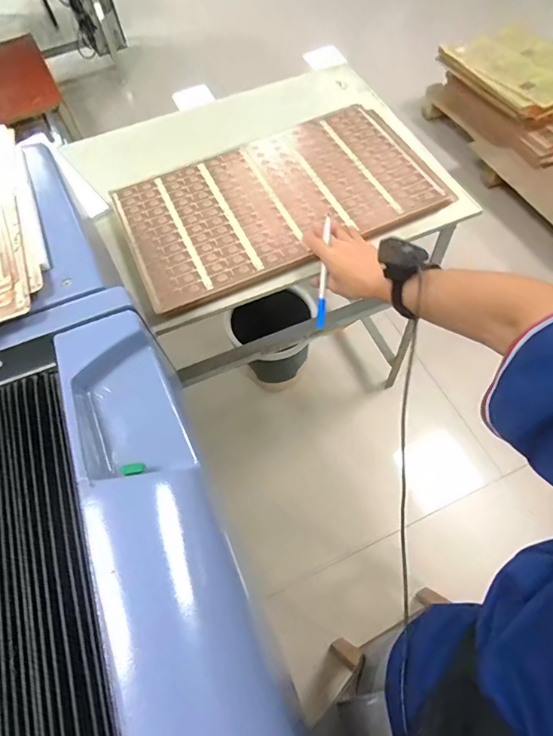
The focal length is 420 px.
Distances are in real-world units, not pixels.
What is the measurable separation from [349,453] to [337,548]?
28.0 centimetres

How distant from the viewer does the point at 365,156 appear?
2.491 ft

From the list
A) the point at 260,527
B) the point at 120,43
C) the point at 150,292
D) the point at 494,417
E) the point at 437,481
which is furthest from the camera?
the point at 120,43

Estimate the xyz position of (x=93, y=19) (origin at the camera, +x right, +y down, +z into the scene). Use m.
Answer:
(-0.842, -1.603, 1.934)

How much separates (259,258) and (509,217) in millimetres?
1296

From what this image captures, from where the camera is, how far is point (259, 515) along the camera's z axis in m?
1.130

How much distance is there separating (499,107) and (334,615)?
5.832 feet

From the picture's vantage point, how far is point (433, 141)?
1.826 metres

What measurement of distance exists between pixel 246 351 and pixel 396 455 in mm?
692

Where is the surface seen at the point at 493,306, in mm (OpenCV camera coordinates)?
(196, -56, 381)

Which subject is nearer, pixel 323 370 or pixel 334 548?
pixel 334 548

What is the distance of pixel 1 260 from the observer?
1.310 ft

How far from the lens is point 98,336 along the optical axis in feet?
1.243

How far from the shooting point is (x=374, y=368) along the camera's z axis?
1393mm

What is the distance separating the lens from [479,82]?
155.2 centimetres

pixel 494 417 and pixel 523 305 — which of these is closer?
pixel 494 417

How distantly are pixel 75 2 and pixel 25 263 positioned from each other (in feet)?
7.280

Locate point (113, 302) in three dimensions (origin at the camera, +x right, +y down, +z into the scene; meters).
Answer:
(-0.153, -0.061, 0.394)

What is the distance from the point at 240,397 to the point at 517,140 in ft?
4.530

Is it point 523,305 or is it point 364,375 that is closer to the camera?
point 523,305

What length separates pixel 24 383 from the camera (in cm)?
36.0

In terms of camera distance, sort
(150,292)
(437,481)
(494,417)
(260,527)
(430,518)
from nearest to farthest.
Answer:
(494,417), (150,292), (430,518), (260,527), (437,481)

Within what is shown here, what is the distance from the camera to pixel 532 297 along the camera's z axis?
0.365 m
